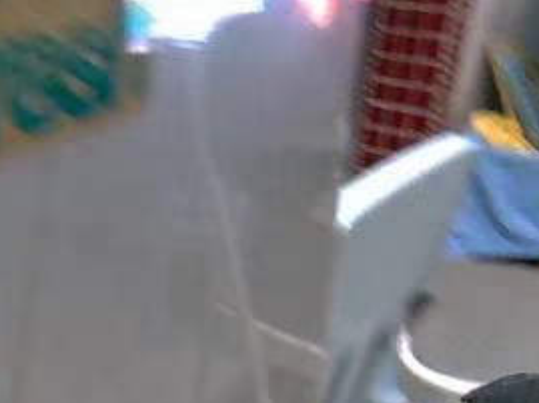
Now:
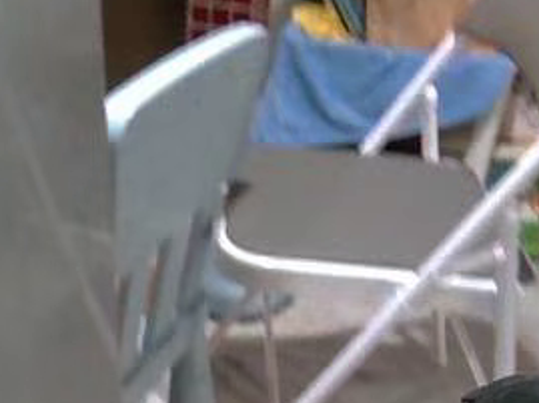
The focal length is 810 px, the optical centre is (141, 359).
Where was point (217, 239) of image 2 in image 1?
[398, 354]
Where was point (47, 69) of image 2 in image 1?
[298, 181]
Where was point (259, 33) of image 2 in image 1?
[468, 145]
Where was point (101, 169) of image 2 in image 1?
[323, 283]
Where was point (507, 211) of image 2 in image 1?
out of view
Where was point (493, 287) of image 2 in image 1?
out of view
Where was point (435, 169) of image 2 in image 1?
out of view
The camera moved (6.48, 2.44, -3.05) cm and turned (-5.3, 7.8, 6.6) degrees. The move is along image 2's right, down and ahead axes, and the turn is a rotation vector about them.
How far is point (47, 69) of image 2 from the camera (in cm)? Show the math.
Same point in image 1: (298, 181)
Lens distortion: small
Without the rotation = (298, 181) rotated by (5.3, -7.8, -6.6) degrees = (163, 93)
Parallax in x = 163 - 47 = 116 px
Pixels from centre = 163 - 141 = 22 px
Depth = (focal length * move right - pixels from centre * move ahead) / parallax = (810 * 6.48 - 22 * (-3.05)) / 116 = (5248.8 - (-67.1)) / 116 = 5315.9 / 116 = 45.8 cm
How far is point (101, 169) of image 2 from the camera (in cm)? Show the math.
Same point in image 1: (323, 283)
Lens distortion: small
Without the rotation = (323, 283) rotated by (5.3, -7.8, -6.6) degrees = (198, 195)
Parallax in x = 198 - 101 = 97 px
Pixels from centre = 198 - 141 = 57 px
Depth = (focal length * move right - pixels from centre * move ahead) / parallax = (810 * 6.48 - 57 * (-3.05)) / 97 = (5248.8 - (-173.85)) / 97 = 5422.65 / 97 = 55.9 cm
